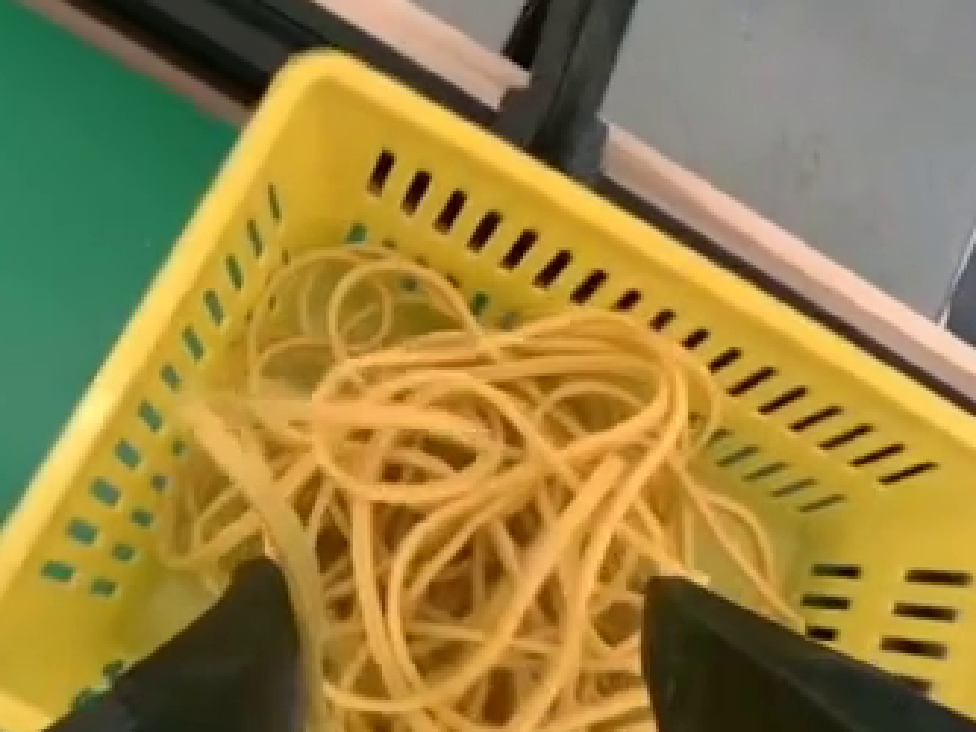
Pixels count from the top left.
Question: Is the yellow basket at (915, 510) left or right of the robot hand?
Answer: right

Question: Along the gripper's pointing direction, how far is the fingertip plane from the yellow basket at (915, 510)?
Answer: 6.6 centimeters

